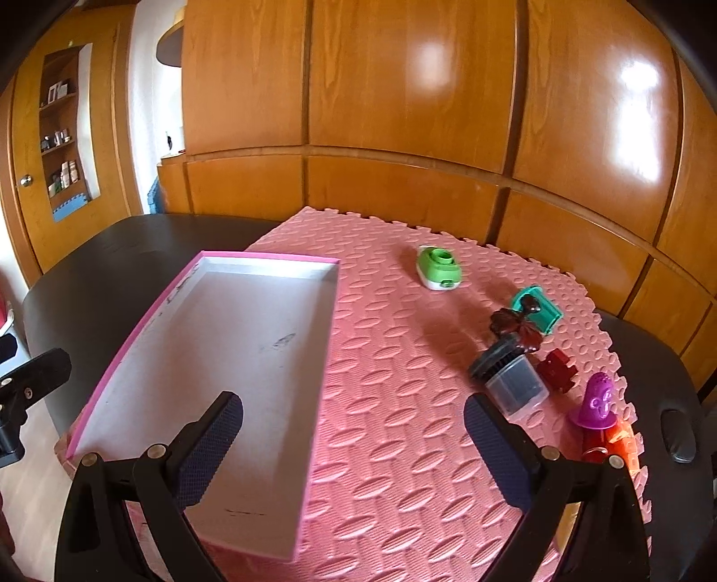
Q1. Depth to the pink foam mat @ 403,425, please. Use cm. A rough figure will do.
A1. Roughly 20 cm from the viewpoint.

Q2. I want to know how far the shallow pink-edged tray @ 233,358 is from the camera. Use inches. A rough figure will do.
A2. The camera is 9 in from the shallow pink-edged tray @ 233,358.

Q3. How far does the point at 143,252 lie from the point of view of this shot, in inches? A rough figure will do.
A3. The depth is 19 in.

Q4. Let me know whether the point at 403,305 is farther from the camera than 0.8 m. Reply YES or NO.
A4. NO.

